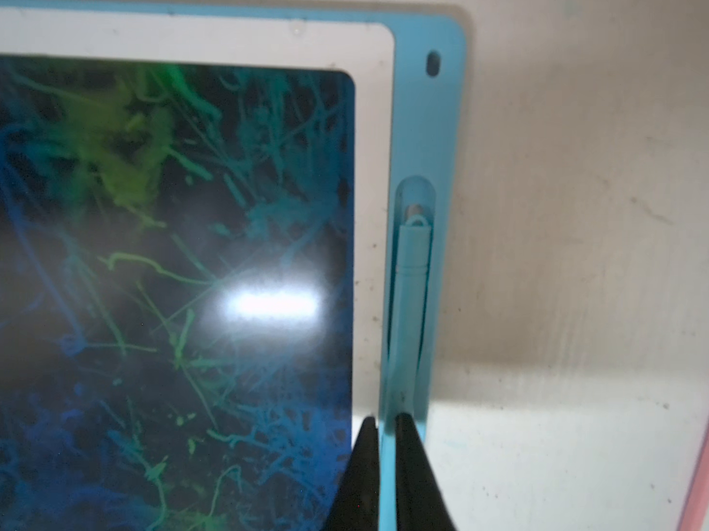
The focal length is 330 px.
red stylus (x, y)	Not in the image.
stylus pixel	(409,313)
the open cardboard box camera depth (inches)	Not in this picture.
